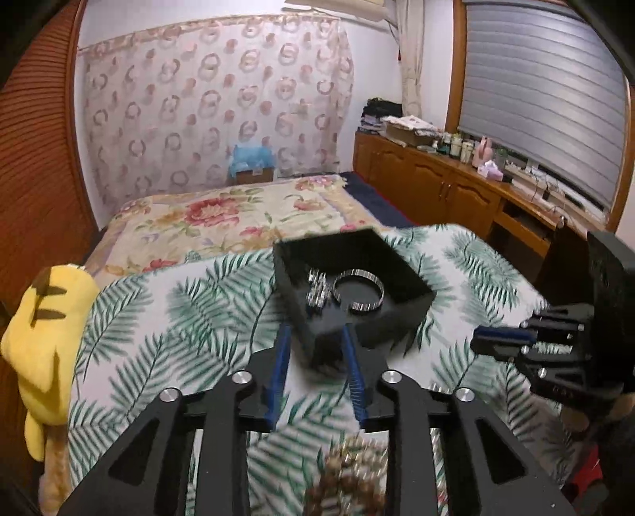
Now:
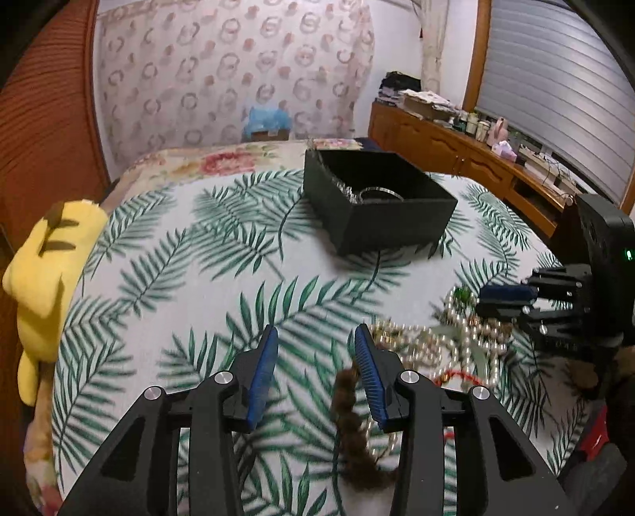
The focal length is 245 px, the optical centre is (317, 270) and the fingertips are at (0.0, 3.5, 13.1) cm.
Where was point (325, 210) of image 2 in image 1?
[295, 315]
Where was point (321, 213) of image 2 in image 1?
[292, 316]
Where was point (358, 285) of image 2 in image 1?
[328, 400]
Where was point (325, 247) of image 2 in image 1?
[296, 358]
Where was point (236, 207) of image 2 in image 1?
[208, 308]
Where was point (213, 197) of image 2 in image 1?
[186, 293]
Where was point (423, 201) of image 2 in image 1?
[397, 309]
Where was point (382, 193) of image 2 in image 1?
[358, 278]
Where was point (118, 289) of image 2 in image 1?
[110, 397]
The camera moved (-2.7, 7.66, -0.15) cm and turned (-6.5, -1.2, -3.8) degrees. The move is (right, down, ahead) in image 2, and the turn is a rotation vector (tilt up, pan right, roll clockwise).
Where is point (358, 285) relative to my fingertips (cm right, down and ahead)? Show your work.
In image 1: (328, 400)
Lens distortion: too large to triangulate
Depth ≈ 19.9 cm
Right of the camera = (x - centre x) * depth / focal length = (358 - 317) * 19.9 / 245 = 3.3 cm
Down from the camera = (y - centre y) * depth / focal length = (285 - 270) * 19.9 / 245 = 1.2 cm
From the fingertips = (right, down, depth) - fingertips = (3.3, 1.2, 19.9) - (0.0, 3.5, 13.1) = (3.3, -2.3, 6.8) cm
Between the fingers? no
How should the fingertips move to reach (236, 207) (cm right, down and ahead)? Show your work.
In image 1: (208, 308)
Lens distortion: too large to triangulate
Depth ≈ 26.1 cm
Right of the camera ≈ -9.2 cm
Down from the camera ≈ -7.1 cm
From the fingertips = (right, down, depth) - fingertips = (-9.2, -7.1, 26.1) - (0.0, 3.5, 13.1) = (-9.2, -10.6, 13.0) cm
Between the fingers? no
